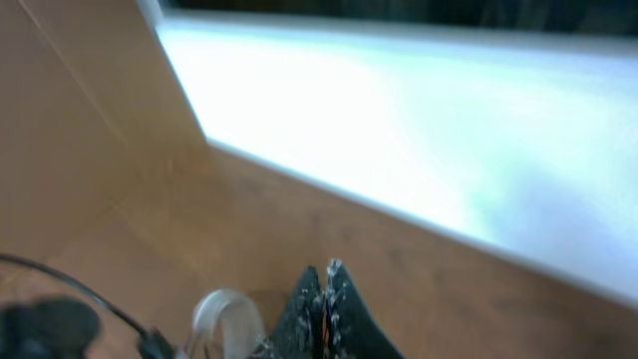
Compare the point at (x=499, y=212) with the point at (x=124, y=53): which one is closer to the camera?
The point at (x=499, y=212)
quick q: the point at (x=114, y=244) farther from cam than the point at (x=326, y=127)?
Yes
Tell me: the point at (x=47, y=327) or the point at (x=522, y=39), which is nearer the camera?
The point at (x=47, y=327)
